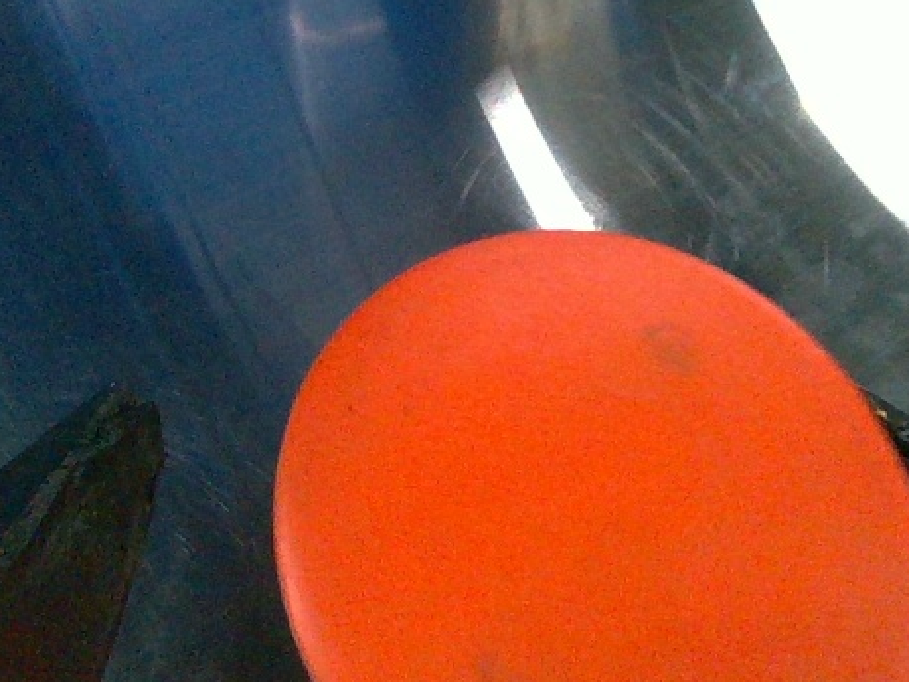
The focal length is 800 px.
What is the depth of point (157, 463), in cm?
9.7
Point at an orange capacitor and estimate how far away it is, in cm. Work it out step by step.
Location: (605, 467)
Opposite edges: (279, 462), (902, 462)
Apparent span = 902 - 279 = 623 px
Actual span ≈ 5.4 cm
Distance = focal length * actual span / apparent span = 800 * 5.4 / 623 = 6.9 cm
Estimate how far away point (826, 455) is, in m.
0.07
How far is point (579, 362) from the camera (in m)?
0.07
